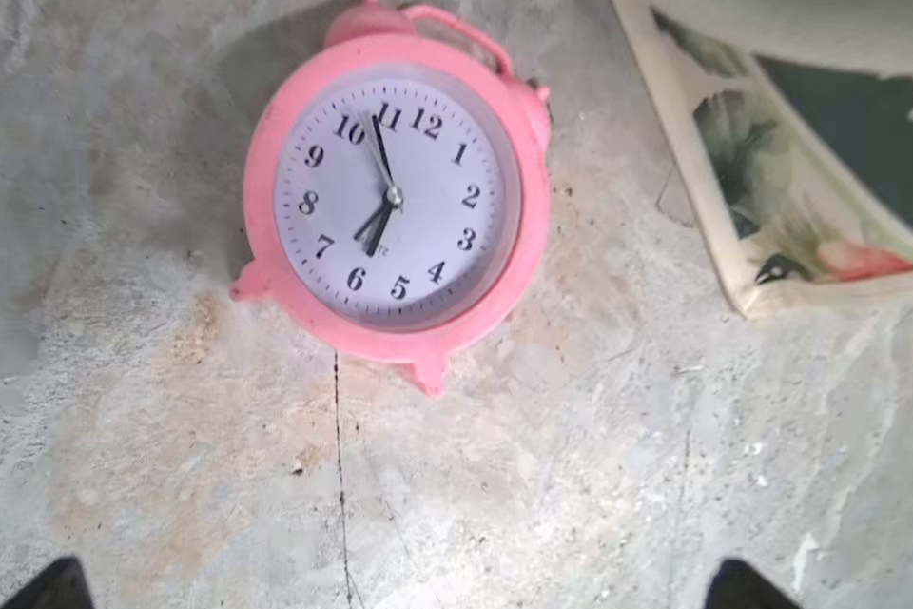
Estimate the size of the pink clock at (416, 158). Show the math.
Real size ≈ 13.3 cm
Endpoints: (325, 341), (480, 32)
Size in the image = sqrt((480 - 325)^2 + (341 - 32)^2) = 346 px
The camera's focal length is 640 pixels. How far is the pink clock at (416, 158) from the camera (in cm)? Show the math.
Distance = focal length * real size / size in the image = 640 * 13.3 / 346 = 24.6 cm
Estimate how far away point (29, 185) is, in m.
0.23
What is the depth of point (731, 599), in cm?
8.8
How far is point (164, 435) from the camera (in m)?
0.23
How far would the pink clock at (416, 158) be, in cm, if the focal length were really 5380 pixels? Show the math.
Distance = focal length * real size / size in the image = 5380 * 13.3 / 346 = 206.8 cm
